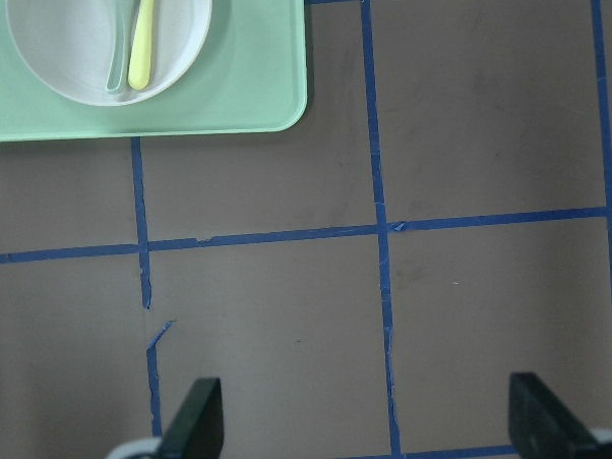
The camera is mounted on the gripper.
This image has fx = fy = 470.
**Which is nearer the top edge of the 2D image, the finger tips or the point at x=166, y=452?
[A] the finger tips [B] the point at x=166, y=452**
[A] the finger tips

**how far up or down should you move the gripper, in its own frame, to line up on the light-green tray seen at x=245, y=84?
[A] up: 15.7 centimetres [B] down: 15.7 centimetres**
[A] up: 15.7 centimetres

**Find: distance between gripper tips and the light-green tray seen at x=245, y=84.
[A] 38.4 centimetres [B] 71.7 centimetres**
[A] 38.4 centimetres

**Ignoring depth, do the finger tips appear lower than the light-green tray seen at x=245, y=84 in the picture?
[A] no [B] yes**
[B] yes

